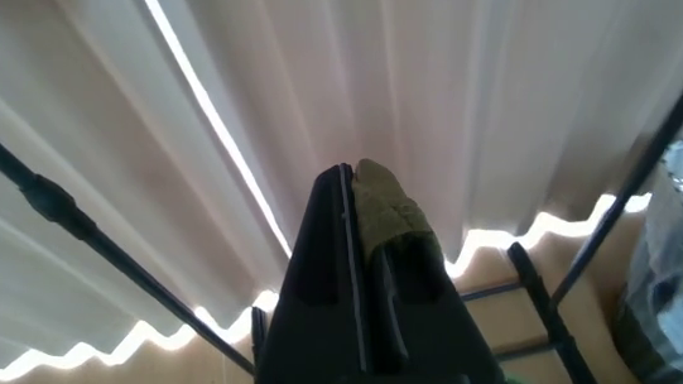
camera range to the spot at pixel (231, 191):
28.5 inches
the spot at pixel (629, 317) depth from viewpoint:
35.2 inches
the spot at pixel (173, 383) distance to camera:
43.4 inches
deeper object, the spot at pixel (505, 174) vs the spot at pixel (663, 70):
the spot at pixel (505, 174)
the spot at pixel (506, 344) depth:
40.2 inches
